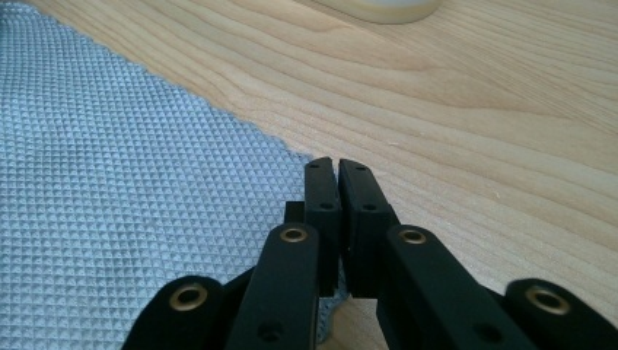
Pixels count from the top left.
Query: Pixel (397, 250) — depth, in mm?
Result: 67
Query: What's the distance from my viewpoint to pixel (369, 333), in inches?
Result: 3.7
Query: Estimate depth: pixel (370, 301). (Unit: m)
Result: 0.094
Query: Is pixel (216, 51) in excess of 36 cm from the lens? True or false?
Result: false
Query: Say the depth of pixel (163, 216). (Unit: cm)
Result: 11.3
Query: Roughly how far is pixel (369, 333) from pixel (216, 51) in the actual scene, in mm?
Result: 141
